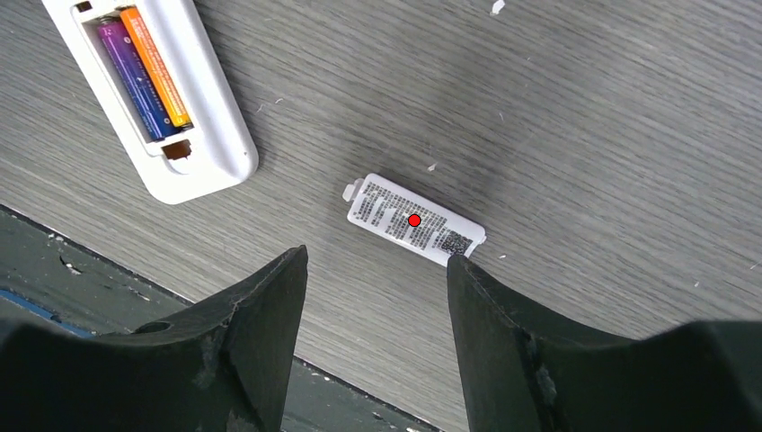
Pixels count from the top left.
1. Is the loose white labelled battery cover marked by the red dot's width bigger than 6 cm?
no
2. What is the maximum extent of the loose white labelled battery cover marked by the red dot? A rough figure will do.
My estimate is 6 cm.
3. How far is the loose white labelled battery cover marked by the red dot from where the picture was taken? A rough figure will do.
17 cm or so.
